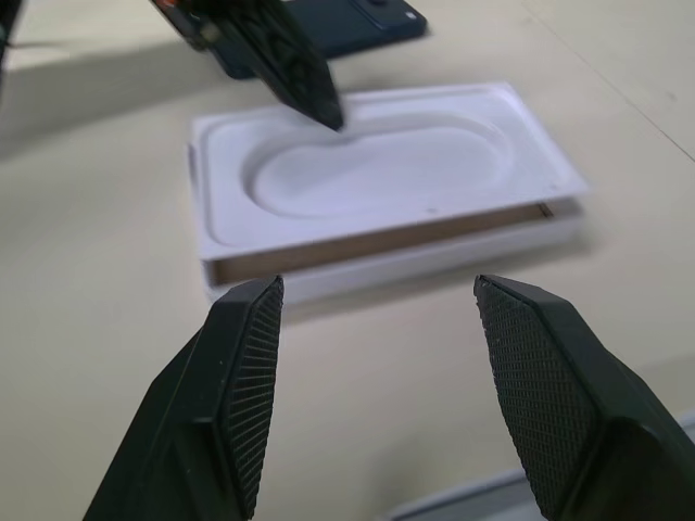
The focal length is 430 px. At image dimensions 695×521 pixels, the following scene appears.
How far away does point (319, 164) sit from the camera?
22.1cm

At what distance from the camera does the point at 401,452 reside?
145 millimetres

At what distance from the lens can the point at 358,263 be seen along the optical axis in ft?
0.613

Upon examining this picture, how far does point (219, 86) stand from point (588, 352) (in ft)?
0.911

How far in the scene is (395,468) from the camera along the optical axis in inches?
5.65

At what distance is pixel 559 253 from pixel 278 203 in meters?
0.138

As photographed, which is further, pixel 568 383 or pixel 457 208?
pixel 457 208

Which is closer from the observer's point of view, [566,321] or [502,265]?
[566,321]

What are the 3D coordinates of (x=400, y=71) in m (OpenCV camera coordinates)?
(0.041, -0.133, 0.298)

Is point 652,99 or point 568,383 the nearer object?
point 568,383

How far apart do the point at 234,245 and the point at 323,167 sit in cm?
6.9

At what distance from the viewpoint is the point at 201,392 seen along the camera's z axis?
60mm

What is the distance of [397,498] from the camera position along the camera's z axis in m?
0.140

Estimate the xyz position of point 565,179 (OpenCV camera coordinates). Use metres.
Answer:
(0.112, -0.041, 0.214)

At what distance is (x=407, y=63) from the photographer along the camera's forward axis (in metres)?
0.305

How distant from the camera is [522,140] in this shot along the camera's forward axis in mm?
231

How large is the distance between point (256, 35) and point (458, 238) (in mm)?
134

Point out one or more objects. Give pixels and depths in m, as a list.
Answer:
- white box (434, 245): 0.194 m
